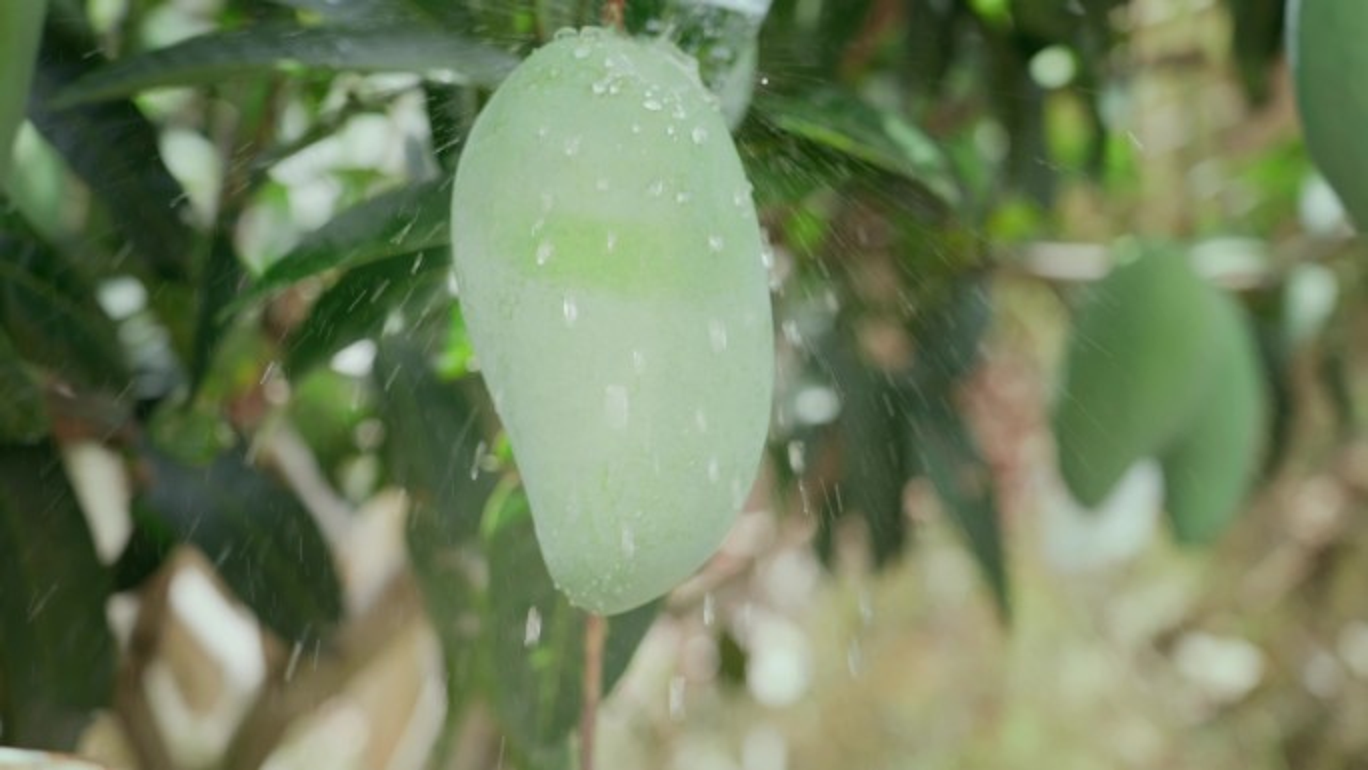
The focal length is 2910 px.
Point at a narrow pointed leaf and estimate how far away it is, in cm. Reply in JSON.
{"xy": [299, 55], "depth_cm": 82.0}
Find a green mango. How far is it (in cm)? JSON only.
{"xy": [617, 309], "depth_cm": 63.2}
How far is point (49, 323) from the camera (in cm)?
105.2
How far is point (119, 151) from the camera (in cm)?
98.1
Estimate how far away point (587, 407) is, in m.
0.632
